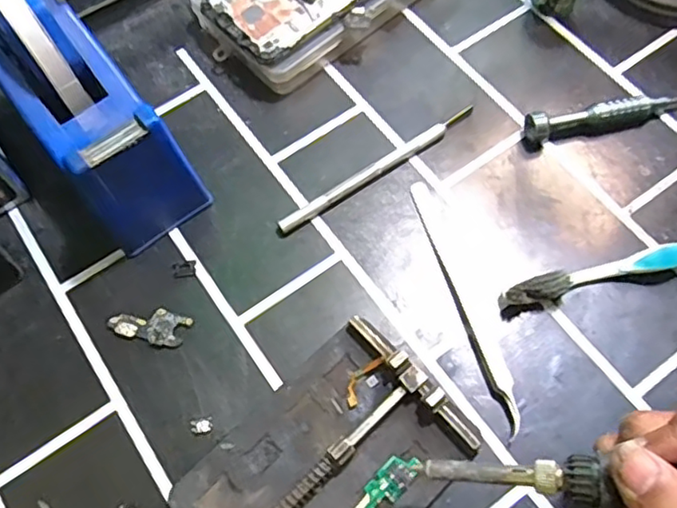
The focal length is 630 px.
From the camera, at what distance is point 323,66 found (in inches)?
16.20

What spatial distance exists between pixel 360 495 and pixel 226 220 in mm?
169

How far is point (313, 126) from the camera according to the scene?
392 millimetres

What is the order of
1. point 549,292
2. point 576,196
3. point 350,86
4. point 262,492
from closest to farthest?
1. point 262,492
2. point 549,292
3. point 576,196
4. point 350,86

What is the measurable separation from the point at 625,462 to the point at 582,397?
3.72 inches

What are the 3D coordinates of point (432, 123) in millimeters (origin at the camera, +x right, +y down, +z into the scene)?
(57, -80, 384)

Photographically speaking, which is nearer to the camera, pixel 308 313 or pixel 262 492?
pixel 262 492

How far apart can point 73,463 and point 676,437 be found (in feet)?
0.89

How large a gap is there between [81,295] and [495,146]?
25.4 centimetres

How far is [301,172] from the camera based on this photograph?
37.7 cm

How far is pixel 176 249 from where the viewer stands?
35.7 centimetres

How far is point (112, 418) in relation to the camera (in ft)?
1.05

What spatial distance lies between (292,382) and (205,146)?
0.529 ft

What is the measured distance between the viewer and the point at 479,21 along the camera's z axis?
0.42 m

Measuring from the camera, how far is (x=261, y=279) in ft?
1.14

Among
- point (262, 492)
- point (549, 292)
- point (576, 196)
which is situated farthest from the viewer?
point (576, 196)

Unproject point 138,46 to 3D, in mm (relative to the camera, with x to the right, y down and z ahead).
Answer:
(-135, -140, 426)

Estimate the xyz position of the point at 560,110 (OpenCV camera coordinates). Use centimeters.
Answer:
(13.7, -8.9, 38.8)

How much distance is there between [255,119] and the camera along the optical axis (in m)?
0.40

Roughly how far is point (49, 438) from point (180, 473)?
0.07 meters

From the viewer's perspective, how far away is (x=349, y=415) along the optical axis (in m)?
0.31

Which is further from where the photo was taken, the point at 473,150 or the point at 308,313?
the point at 473,150

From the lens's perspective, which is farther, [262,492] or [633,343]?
[633,343]
